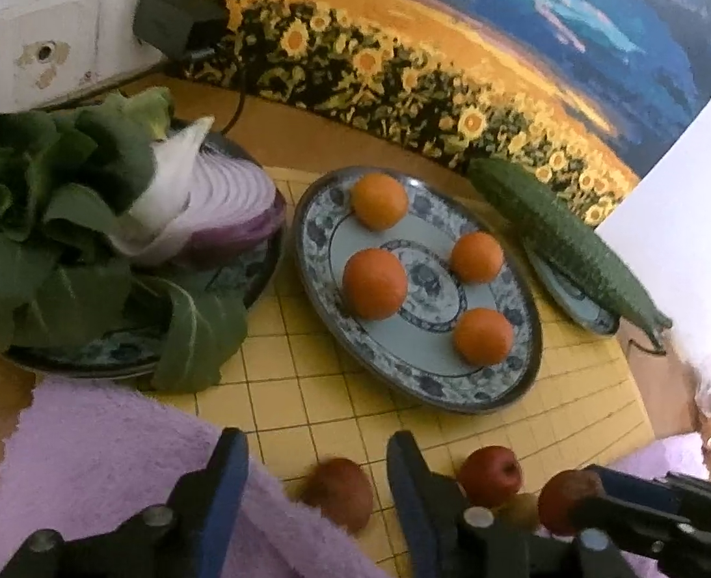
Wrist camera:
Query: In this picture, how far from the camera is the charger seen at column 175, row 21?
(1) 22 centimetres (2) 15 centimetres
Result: 1
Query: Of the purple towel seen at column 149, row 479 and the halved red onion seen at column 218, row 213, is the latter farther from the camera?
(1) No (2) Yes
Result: 2
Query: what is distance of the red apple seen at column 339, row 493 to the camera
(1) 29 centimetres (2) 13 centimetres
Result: 2
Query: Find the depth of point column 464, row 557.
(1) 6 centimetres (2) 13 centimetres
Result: 1
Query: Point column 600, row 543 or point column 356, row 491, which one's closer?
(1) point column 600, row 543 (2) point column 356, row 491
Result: 1
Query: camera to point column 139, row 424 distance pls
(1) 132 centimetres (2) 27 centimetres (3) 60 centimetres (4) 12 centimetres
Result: 4
